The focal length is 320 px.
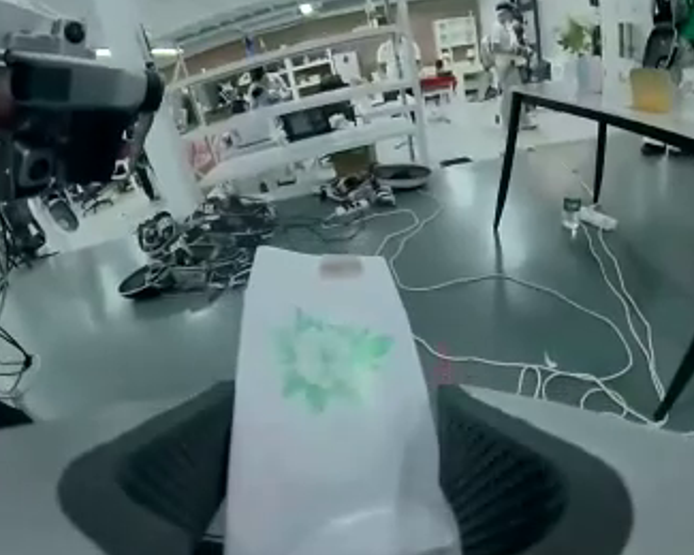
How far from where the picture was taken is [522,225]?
1.629 metres

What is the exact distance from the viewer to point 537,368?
97.1cm

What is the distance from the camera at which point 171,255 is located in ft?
5.783

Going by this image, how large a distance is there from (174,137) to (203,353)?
184.5 cm

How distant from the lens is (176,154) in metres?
2.273

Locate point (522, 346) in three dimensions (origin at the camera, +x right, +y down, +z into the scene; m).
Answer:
(0.603, 0.252, 1.053)

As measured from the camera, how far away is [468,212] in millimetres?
1850

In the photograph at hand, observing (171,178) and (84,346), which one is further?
(171,178)

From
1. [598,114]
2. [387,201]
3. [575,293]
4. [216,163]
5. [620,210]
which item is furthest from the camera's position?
[216,163]

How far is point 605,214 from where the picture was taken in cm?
149.6

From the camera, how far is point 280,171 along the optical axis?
8.852ft

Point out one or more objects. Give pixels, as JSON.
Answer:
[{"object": "white packet", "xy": [338, 406]}]

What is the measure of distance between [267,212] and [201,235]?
21.58 inches

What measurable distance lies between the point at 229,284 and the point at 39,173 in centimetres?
160.8

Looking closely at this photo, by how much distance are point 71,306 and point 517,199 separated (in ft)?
10.371

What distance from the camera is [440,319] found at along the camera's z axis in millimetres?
1252

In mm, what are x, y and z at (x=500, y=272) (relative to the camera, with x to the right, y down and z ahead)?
(689, -12, 1380)

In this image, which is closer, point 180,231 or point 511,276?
point 511,276
